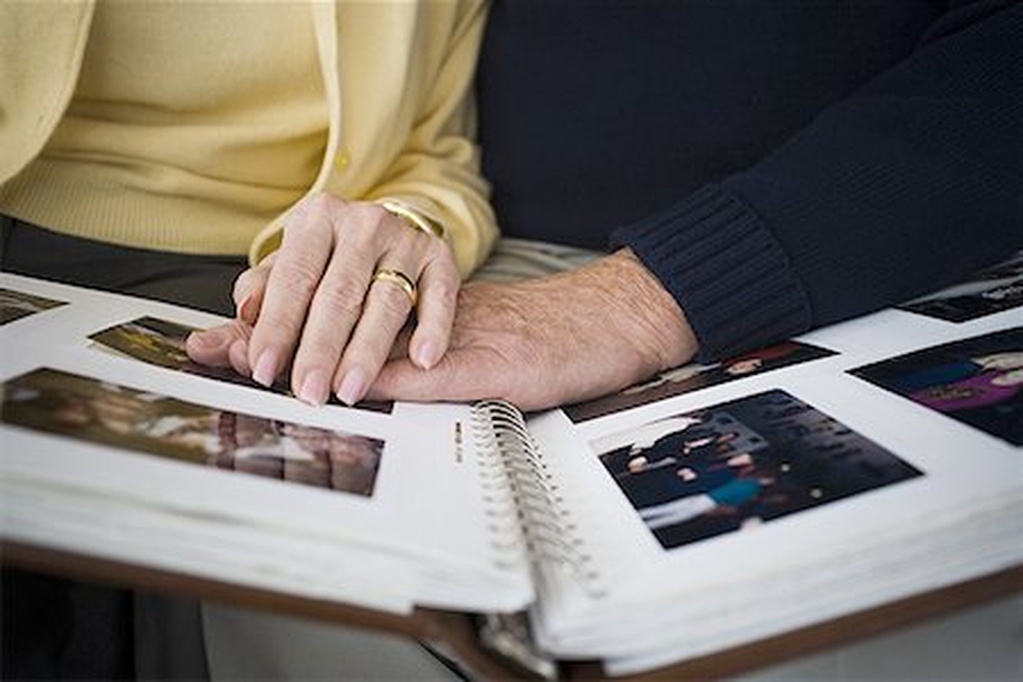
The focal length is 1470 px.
**Question:** Quick check: how far is the small photograph near x=742, y=467 from the ribbed sweater cuff near x=721, y=273? I need it in centimetres.
**Answer:** 14.8

**Question:** Compare the depth of the ribbed sweater cuff near x=721, y=273 and the spiral binding of album near x=528, y=496; which is closer to the camera?
**Answer:** spiral binding of album

**Question:** Please tell me the depth of the small photograph near x=742, y=467 as seen from the camera. I need it in centimetres.
**Answer:** 62.5

**Question:** Which is closer: the point at x=519, y=385, the point at x=580, y=212?
**Answer:** point at x=519, y=385

